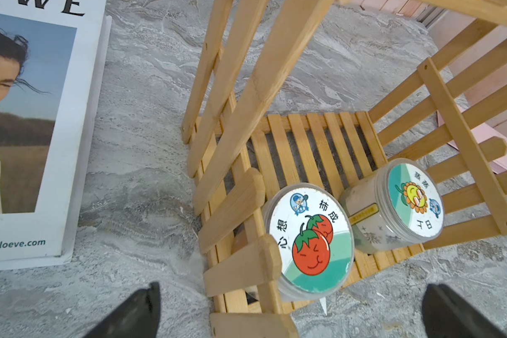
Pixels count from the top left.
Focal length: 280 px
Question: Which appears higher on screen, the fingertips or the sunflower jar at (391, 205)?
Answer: The sunflower jar at (391, 205) is higher in the camera image.

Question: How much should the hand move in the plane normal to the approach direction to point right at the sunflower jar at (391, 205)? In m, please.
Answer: You'd move 0.10 meters to the right and 0.09 meters down.

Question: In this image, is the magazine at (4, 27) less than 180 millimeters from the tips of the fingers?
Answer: No

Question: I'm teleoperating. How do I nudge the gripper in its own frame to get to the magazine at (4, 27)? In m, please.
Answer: The fingertips will meet the magazine at (4, 27) after a gripper-frame move of 0.26 meters to the left, 0.06 meters up and 0.20 meters forward.

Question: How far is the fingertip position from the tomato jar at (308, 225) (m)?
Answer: approx 0.13 meters

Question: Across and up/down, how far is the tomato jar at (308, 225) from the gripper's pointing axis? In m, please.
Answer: The in-plane displacement from the gripper axis to the tomato jar at (308, 225) amounts to 0.01 meters to the right and 0.07 meters down.

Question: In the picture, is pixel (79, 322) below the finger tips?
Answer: Yes.

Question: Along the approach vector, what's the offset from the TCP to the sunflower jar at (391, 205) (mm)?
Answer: Roughly 153 millimeters ahead of the tips.

